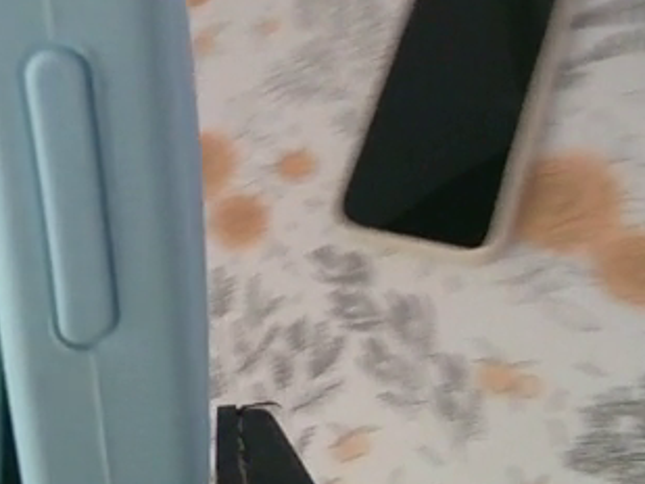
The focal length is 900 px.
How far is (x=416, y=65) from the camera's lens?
42.2 cm

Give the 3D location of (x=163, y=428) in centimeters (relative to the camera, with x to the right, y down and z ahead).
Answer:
(-1.0, 1.1, 5.4)

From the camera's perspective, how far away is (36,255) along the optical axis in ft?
0.156

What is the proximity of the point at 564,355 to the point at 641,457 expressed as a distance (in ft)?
0.141

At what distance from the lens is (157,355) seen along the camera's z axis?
52mm

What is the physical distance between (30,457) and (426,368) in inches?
12.99

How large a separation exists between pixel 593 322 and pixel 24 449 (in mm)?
333

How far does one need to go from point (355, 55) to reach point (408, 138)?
0.066 metres

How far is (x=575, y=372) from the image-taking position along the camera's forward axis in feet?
1.176

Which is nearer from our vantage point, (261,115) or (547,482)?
(547,482)

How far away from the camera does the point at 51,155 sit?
4.6 cm

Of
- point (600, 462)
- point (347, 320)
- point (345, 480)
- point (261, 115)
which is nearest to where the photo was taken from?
point (600, 462)

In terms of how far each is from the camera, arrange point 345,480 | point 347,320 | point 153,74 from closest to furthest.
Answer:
point 153,74, point 345,480, point 347,320

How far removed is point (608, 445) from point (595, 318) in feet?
0.154

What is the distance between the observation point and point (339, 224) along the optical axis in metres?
0.414

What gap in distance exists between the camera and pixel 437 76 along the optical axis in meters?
0.416

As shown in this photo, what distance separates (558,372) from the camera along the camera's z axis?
1.183 feet

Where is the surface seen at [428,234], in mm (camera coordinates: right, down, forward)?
(42, -4, 385)

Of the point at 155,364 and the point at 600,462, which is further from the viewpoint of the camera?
the point at 600,462

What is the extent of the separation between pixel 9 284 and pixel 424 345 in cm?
33.9

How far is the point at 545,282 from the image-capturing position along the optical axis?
0.376 metres

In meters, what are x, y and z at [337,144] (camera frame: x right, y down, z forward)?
(0.006, -0.047, 0.431)

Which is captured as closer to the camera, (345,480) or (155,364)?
(155,364)
